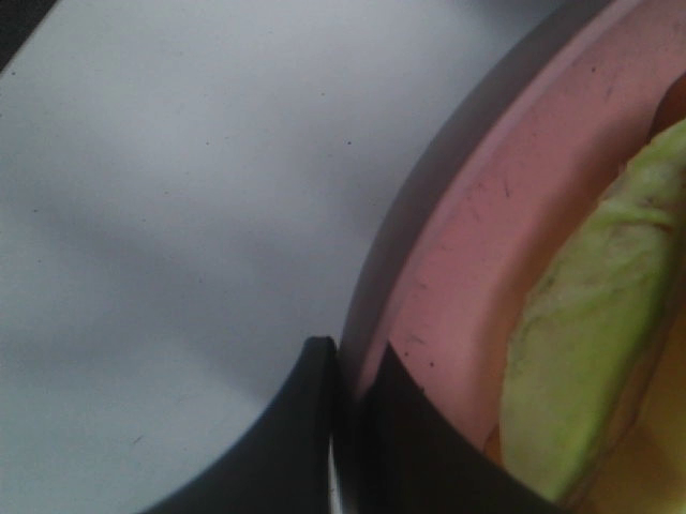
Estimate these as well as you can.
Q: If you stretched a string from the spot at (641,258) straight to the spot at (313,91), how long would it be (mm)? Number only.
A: 157
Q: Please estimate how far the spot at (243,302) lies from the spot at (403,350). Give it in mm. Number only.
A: 155
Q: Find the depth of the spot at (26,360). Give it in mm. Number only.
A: 235
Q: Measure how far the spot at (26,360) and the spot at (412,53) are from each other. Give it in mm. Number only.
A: 218
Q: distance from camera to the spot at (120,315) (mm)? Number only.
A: 243
